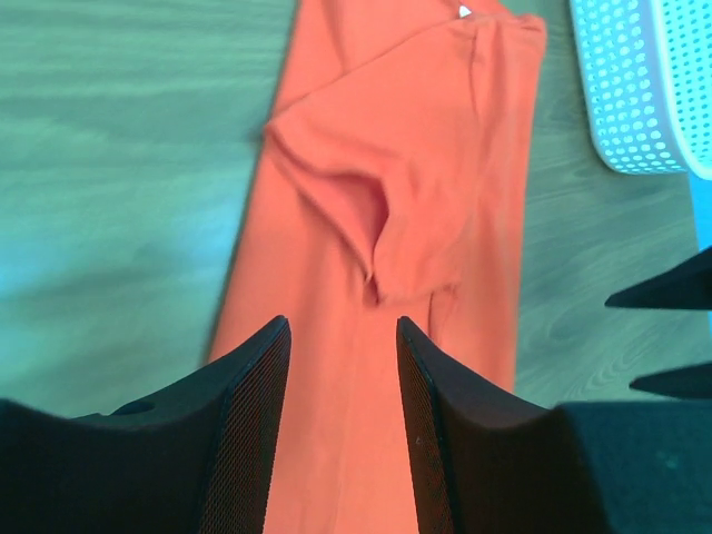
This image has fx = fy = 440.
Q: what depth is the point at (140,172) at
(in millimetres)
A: 219 millimeters
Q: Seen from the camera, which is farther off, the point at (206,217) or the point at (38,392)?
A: The point at (206,217)
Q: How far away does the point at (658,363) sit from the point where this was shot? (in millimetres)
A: 523 millimeters
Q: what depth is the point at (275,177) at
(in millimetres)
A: 256 millimeters
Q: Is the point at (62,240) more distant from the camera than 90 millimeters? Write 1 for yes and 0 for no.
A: 1
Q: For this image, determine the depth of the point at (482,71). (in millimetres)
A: 346 millimeters
